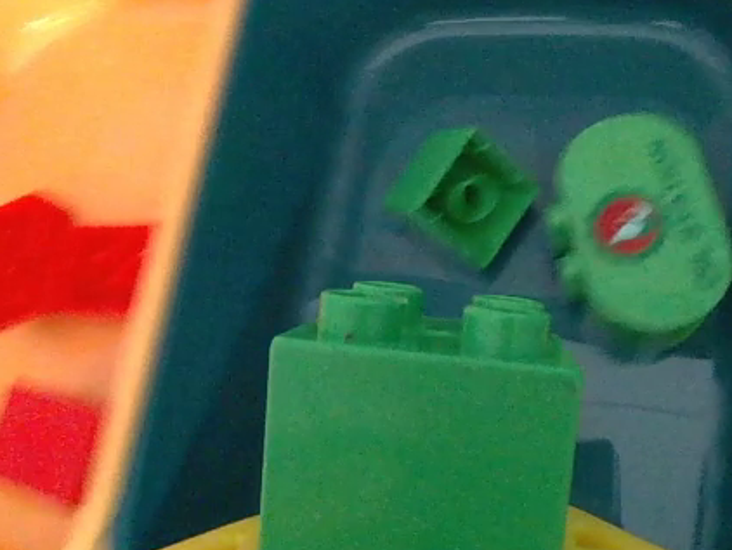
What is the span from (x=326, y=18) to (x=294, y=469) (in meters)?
0.189

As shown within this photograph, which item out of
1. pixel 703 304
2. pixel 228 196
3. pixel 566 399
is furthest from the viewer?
pixel 228 196

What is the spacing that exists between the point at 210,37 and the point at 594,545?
0.550 ft

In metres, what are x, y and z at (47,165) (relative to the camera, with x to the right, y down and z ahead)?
(-0.132, -0.045, 0.287)

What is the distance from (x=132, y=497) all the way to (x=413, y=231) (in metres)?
0.120

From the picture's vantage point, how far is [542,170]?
0.226 metres

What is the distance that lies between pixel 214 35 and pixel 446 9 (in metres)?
0.091

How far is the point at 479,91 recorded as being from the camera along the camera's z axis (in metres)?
0.239

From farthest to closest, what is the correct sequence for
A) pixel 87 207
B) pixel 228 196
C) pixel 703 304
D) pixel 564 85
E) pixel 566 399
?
pixel 87 207
pixel 564 85
pixel 228 196
pixel 703 304
pixel 566 399

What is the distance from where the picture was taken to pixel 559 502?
0.211ft

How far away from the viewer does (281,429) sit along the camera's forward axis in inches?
2.77

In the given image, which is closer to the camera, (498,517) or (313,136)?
(498,517)

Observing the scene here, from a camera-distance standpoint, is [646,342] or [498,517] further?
[646,342]

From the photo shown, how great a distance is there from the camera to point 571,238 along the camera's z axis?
0.624 feet

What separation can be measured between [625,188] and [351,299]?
0.137 m

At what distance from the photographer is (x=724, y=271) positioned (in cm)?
17.2

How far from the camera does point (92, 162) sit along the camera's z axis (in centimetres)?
28.1

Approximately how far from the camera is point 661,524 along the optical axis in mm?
187

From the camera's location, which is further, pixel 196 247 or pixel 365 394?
pixel 196 247

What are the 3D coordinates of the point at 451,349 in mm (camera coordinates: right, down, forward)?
(9, 8, 70)

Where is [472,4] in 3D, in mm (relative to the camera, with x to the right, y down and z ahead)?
(38, -95, 241)

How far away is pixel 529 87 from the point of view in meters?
0.234

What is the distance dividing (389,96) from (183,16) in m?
0.098
